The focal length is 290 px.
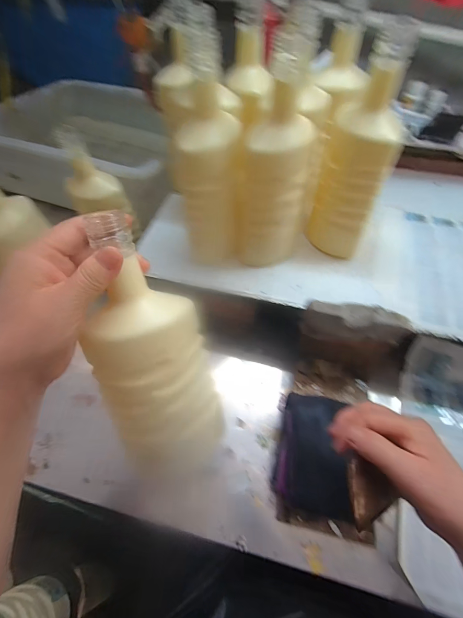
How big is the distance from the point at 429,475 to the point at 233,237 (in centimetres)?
32.5

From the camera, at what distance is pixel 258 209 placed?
37.1 centimetres

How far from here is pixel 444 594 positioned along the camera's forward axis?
33.8 cm

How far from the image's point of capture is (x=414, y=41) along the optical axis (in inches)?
10.67

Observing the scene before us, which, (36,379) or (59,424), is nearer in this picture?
(36,379)

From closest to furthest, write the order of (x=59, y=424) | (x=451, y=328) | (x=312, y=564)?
(x=312, y=564)
(x=451, y=328)
(x=59, y=424)

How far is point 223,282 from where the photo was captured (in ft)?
1.460

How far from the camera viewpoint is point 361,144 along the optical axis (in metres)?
0.332

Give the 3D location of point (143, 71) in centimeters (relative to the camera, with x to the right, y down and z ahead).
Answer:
(-15.8, -42.8, 53.2)

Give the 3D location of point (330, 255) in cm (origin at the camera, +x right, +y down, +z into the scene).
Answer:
(14.9, -8.0, 44.6)

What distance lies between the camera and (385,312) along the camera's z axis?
356 millimetres

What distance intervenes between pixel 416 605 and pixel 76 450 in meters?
0.461

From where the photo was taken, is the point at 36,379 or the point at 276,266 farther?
the point at 276,266

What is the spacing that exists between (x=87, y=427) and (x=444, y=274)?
58.1 centimetres

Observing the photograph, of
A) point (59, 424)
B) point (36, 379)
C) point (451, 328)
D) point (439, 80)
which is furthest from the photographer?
point (439, 80)

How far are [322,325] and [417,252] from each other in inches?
7.98

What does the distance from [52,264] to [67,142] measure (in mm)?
318

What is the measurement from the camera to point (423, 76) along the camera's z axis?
69.9cm

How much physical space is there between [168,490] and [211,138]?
0.447 metres

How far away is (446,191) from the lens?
0.564 metres

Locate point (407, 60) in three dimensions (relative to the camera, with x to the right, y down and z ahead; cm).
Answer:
(16.7, -23.5, 27.9)

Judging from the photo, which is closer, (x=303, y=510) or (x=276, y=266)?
(x=303, y=510)

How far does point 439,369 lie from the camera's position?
45.4 cm
